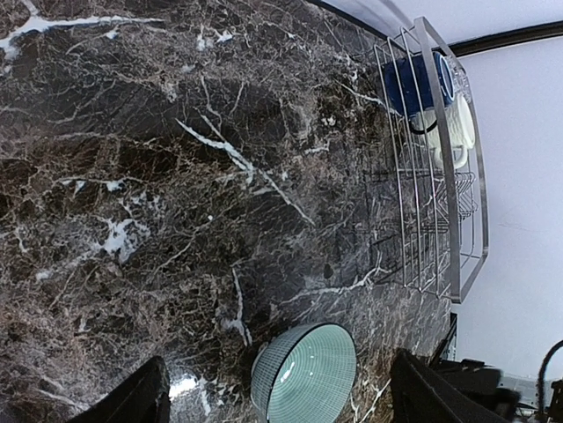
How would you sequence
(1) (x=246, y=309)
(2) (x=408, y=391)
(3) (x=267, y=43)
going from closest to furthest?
(2) (x=408, y=391)
(1) (x=246, y=309)
(3) (x=267, y=43)

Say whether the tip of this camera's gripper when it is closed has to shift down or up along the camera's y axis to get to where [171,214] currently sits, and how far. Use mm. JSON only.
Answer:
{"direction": "up", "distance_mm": 52}

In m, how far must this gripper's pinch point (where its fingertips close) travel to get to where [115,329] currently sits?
0.135

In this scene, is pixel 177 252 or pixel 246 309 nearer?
pixel 177 252

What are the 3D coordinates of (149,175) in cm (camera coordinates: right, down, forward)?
(-8.5, -2.5, 19.5)

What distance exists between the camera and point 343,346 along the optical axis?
9.80 inches

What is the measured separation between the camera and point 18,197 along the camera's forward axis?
13.4cm

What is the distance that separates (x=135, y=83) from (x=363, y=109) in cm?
31.0

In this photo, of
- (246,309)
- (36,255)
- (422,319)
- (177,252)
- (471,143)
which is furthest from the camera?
(422,319)

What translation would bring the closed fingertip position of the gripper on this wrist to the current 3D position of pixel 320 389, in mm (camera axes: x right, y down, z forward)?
(42, 114, 158)

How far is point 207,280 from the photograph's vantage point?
0.728 feet

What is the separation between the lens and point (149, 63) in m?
0.192

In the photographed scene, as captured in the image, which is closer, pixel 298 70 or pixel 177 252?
pixel 177 252

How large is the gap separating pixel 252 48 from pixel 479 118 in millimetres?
647

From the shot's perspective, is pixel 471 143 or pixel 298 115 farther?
pixel 471 143

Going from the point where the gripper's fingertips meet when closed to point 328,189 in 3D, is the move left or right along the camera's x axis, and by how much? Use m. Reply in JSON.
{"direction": "right", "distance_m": 0.057}

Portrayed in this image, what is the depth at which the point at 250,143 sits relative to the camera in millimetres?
256

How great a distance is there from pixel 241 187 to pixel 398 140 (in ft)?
1.112

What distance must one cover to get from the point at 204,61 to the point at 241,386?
0.280 m

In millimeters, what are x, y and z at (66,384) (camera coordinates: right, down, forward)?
(-135, 111, 141)

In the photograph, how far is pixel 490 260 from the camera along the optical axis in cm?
65.8

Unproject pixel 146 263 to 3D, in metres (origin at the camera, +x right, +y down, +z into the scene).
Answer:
(-0.086, 0.035, 0.190)

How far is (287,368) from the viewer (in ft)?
0.839

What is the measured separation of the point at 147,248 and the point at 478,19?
2.312 ft

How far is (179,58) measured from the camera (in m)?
0.210

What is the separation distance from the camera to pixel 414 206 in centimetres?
50.1

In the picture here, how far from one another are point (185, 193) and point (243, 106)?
95 mm
